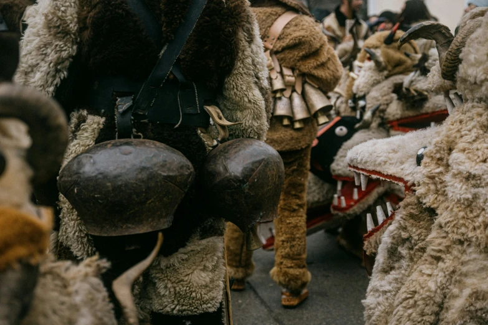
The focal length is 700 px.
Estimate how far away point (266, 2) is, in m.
3.081
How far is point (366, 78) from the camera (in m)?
3.565
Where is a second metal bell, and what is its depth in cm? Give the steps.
Position in the image: (299, 110)
Edges: (297, 93), (300, 127)
Size in the image = √((300 − 297)² + (127 − 93)²) = 34 px
Real size ≈ 15.5 cm
Distance from the camera = focal length × real size / size in the image = 700 × 15.5 / 34 = 319.1 cm
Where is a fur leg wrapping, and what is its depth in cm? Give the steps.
Position in the image: (292, 223)
Edges: (290, 291), (296, 150)
Size in the image = √((296 − 290)² + (291 − 150)²) = 141 px
Real size ≈ 63.9 cm
Distance from the camera = focal length × real size / size in the image = 700 × 63.9 / 141 = 317.2 cm
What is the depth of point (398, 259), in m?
2.179
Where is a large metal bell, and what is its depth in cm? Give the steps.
Position in the image: (126, 186)
Edges: (60, 192), (194, 177)
Size in the image = √((194 − 60)² + (192 − 177)²) = 135 px
Real size ≈ 38.6 cm
Distance from the camera = focal length × real size / size in the image = 700 × 38.6 / 135 = 200.1 cm
